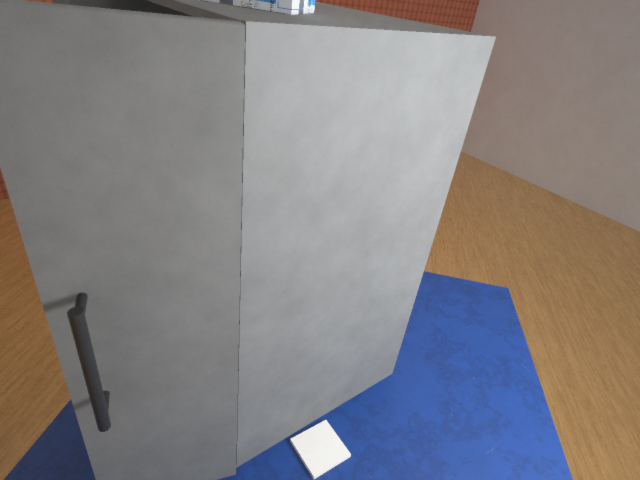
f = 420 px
Nearer to camera: point (413, 331), or point (444, 175)?
=> For point (413, 331) versus point (444, 175), closer to the camera is point (444, 175).
Is distance camera to the tile at (320, 449) smaller than 1.2 m? Reply YES or NO.
=> YES
distance camera point (374, 335)
=> From the look of it, point (374, 335) is 0.626 m from the camera.
At what distance from the camera does point (325, 461) appear?
=> Point (325, 461) has a depth from the camera of 0.584 m.
Does point (367, 345) sit beyond the 1 m mark from the camera? Reply YES or NO.
=> NO
camera to point (309, 342) distance pls
=> In this image, the depth of point (309, 342) is roughly 0.527 m.
